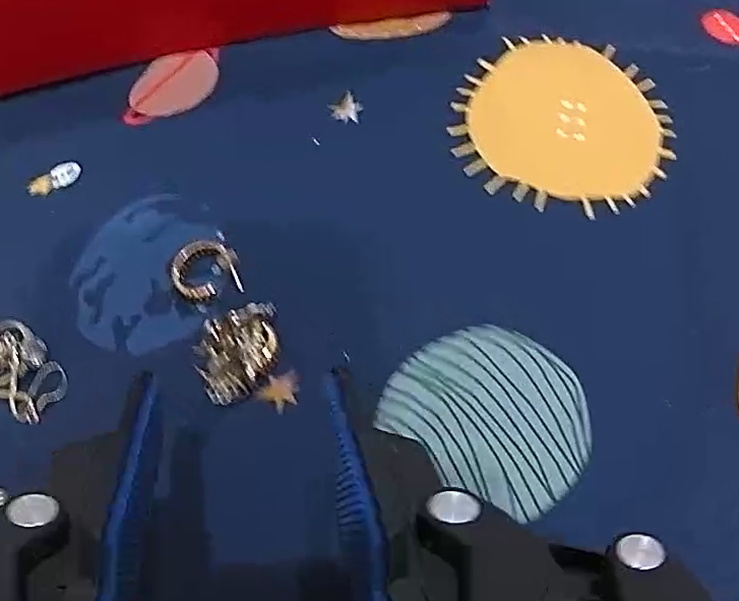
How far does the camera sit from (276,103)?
0.203 metres

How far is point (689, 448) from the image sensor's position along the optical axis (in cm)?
13.1

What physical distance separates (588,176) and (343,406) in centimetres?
10.4

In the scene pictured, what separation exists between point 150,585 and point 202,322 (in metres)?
0.070

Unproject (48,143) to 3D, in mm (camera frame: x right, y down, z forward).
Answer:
(-120, -59, 210)

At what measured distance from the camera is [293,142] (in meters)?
0.193

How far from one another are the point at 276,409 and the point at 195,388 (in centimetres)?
2.2

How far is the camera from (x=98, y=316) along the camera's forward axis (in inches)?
6.62

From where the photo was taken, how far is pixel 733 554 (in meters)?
0.116

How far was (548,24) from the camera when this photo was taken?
205 millimetres

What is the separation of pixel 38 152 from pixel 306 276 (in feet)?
0.409

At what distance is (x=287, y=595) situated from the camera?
12.6cm

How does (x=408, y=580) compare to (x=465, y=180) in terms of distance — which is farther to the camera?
(x=465, y=180)

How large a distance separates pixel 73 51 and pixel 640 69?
0.697 feet

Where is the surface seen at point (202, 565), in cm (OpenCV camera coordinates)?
(-3.5, 6.1, 13.1)

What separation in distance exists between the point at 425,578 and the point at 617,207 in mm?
123

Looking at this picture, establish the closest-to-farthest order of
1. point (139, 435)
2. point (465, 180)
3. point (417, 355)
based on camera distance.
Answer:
point (139, 435) → point (417, 355) → point (465, 180)

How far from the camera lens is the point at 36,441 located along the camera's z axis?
14.9cm

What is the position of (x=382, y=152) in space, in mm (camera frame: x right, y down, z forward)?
(5, -44, 186)

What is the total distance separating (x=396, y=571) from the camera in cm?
7.7

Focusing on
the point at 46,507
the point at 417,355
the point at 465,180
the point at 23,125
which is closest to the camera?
the point at 46,507

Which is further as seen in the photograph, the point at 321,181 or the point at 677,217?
the point at 321,181

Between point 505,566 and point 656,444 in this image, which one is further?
point 656,444
